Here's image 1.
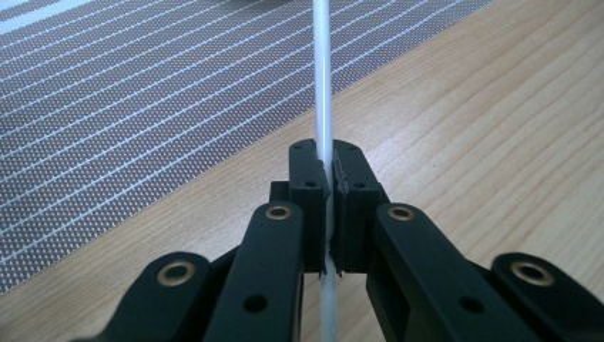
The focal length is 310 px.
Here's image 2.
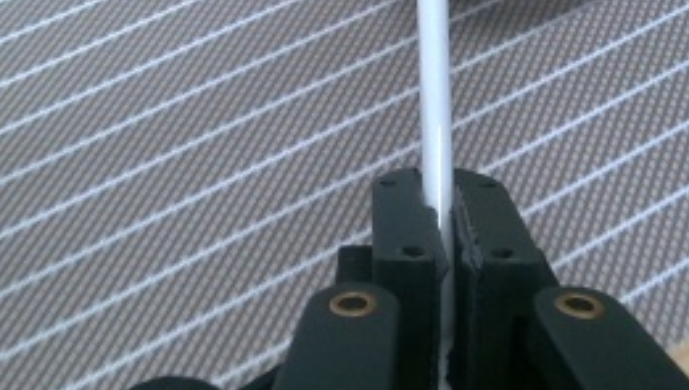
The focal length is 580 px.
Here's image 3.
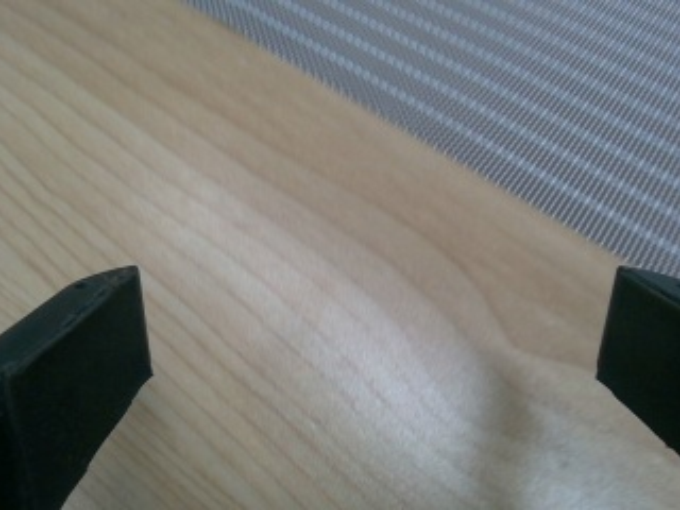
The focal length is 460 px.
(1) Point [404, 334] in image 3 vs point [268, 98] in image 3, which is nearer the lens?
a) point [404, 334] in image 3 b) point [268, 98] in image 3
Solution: a)
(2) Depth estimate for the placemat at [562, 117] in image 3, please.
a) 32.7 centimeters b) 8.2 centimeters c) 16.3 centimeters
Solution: c)
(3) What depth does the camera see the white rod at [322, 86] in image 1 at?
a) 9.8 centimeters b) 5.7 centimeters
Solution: a)
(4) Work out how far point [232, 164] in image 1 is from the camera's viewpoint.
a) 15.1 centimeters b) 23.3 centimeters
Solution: a)
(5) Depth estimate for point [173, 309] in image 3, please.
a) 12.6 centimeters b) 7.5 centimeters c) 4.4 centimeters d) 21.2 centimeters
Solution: a)
